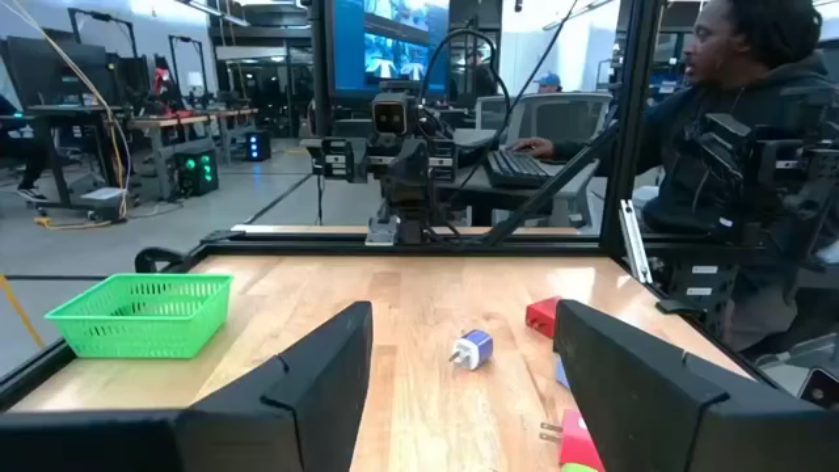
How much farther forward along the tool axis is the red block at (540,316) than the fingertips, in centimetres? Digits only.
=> 36.3
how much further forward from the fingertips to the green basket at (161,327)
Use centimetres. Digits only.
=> 27.6
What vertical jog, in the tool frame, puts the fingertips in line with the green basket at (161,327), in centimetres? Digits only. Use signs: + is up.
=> -17.4
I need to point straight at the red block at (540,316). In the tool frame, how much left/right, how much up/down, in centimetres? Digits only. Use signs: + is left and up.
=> (-13.3, -21.1)
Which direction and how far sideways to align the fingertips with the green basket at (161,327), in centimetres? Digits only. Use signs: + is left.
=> +27.7
